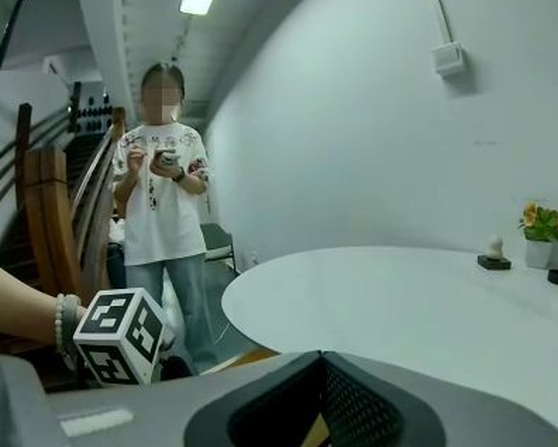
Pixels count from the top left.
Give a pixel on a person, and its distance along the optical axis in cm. 165,220, 88.6 centimeters
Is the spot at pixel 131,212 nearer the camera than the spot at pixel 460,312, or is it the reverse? the spot at pixel 460,312
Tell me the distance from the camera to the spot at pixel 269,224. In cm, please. 161.5 centimeters
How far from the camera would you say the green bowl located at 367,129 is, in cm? I can't spot any green bowl.
